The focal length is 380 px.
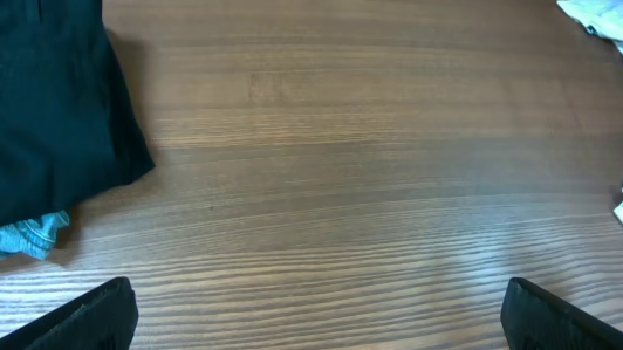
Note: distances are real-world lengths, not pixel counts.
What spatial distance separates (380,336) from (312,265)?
94 mm

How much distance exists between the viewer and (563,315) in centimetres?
7.2

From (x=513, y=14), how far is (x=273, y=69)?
0.440m

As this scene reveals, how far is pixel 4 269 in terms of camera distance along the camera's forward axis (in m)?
0.333

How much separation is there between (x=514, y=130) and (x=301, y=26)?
1.073ft

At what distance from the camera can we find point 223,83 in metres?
0.452

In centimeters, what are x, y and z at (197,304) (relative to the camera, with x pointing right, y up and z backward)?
(-10.3, -11.7, -35.0)

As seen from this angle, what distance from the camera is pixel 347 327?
36.6 cm

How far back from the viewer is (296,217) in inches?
15.81

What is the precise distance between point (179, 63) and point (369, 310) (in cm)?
35.0

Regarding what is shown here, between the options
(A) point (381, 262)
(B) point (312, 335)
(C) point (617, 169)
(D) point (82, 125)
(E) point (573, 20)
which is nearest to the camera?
(D) point (82, 125)

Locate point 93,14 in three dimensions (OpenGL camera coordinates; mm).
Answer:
(-209, 154, -362)

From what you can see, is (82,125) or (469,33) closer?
(82,125)

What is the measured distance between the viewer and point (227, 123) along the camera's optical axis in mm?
432

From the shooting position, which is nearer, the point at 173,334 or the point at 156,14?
the point at 173,334

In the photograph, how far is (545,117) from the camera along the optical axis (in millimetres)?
535

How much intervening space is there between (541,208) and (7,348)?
526 mm

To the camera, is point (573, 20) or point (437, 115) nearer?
point (437, 115)

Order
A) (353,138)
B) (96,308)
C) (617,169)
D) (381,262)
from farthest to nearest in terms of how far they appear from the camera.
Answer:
(617,169) > (353,138) > (381,262) > (96,308)

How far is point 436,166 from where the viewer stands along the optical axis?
461mm

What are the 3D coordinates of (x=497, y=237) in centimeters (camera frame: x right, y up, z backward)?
(21.7, -7.2, -43.7)

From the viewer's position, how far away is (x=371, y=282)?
0.388 metres

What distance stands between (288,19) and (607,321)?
0.536 metres
